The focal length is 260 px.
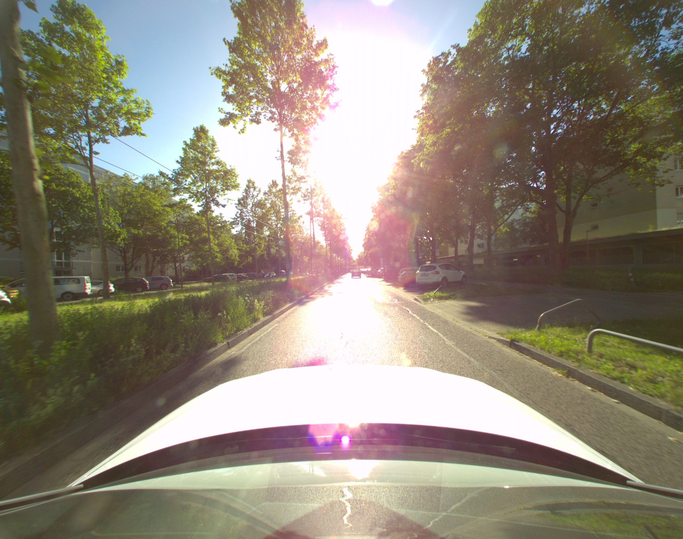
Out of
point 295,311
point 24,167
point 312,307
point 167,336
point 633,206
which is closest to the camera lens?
point 24,167

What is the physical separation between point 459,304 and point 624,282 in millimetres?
6827

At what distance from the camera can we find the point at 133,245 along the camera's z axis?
35327 millimetres

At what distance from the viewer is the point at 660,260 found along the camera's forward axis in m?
24.0

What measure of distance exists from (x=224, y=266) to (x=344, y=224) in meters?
35.1

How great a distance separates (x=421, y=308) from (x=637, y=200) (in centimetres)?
3409

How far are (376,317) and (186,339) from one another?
5.20m

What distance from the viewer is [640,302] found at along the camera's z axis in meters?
7.56

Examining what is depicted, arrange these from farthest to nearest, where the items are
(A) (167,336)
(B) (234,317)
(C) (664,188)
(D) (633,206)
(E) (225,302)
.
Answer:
1. (D) (633,206)
2. (C) (664,188)
3. (E) (225,302)
4. (B) (234,317)
5. (A) (167,336)

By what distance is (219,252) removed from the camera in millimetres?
51486

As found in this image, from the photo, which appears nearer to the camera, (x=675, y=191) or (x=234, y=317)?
(x=234, y=317)

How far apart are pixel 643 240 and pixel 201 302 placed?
3803 cm

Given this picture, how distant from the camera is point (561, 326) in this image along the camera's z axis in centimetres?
523

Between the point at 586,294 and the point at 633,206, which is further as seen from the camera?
the point at 633,206

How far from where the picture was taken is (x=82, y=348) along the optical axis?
3.35m

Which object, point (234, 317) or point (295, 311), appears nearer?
point (234, 317)

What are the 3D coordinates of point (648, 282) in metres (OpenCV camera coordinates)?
(12.88, 0.62, 10.88)

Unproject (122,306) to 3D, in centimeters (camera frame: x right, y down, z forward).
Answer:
(-1059, 179, 1212)

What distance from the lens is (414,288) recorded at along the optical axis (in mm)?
17921

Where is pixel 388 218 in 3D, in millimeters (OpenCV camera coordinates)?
(6356, -7403, 38547)

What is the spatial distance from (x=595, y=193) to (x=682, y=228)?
12.8 meters

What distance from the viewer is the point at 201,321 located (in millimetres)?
5858

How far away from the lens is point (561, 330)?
5.02 metres
